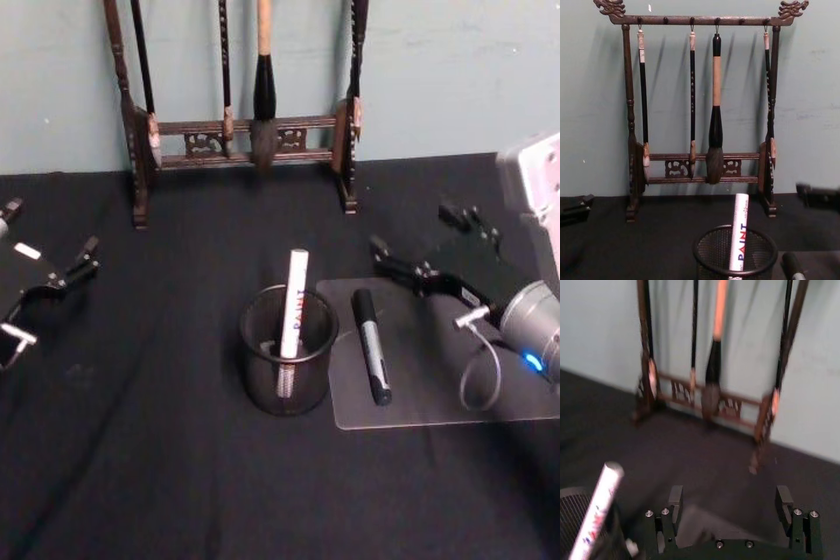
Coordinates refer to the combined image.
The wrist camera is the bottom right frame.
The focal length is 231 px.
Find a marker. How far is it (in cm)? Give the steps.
Position in the image: (595, 519)
Edge pixels: (587, 509), (606, 516)
Apparent size = √((606 - 587)² + (516 - 509)²) = 20 px
Real size ≈ 1.7 cm
Depth = focal length · real size / apparent size = 231 · 1.7 / 20 = 19.6 cm
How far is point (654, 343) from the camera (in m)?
0.480
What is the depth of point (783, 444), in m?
0.450
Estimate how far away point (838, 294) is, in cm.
30.4
